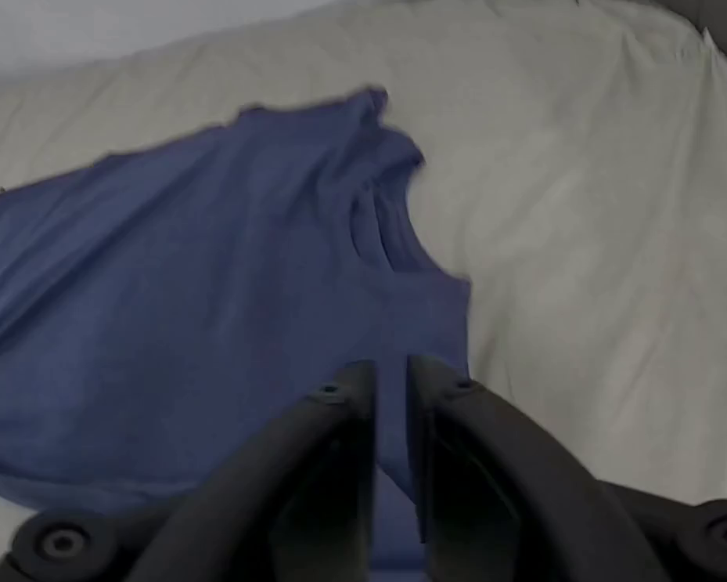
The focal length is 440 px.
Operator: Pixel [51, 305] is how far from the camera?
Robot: About 40.1 cm.
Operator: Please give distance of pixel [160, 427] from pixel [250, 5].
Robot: My estimate is 106.1 cm.
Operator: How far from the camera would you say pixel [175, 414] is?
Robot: Depth: 32.0 cm.
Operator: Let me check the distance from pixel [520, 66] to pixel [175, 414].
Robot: Around 57.6 cm.
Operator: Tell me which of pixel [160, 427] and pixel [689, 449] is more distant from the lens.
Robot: It's pixel [160, 427].
